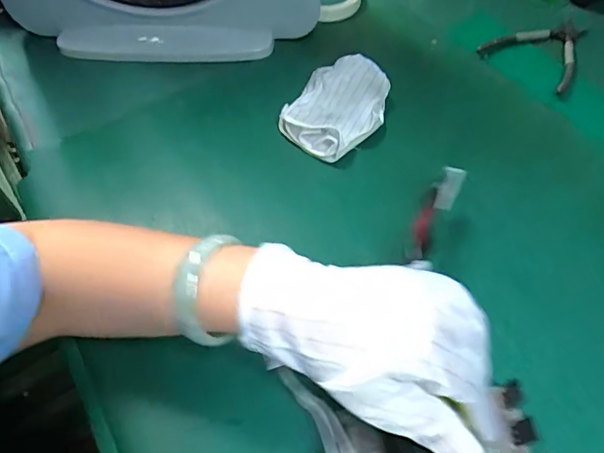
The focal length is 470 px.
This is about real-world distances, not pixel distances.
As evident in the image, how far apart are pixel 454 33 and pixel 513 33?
0.068 meters

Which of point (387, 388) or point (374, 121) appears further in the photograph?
point (374, 121)

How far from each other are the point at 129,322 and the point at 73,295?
1.55 inches

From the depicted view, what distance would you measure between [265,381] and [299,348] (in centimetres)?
10.1

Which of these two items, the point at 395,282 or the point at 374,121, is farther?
the point at 374,121

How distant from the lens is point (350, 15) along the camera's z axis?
0.602m

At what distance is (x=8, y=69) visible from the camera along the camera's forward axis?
543 mm

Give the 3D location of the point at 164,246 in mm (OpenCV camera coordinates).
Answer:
(-89, 13, 304)

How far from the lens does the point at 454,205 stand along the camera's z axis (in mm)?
415

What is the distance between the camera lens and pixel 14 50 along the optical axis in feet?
1.851

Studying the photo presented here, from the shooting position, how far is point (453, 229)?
0.407m

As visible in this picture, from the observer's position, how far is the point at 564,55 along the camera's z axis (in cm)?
54.8

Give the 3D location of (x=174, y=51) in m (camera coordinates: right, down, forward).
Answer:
(-0.149, -0.205, 0.551)

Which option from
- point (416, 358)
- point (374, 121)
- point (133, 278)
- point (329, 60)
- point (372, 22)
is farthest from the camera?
point (372, 22)

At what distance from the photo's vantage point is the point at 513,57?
0.550 meters

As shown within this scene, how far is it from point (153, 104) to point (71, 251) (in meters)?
0.250

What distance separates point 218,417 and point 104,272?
12.9 centimetres

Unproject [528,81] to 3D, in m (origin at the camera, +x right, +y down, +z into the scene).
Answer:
(0.256, -0.165, 0.533)

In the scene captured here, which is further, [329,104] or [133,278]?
[329,104]

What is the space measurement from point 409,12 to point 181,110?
1.049ft

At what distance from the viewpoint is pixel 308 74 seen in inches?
20.29

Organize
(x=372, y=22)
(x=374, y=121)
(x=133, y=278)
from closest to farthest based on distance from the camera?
1. (x=133, y=278)
2. (x=374, y=121)
3. (x=372, y=22)

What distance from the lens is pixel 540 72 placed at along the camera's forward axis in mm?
537
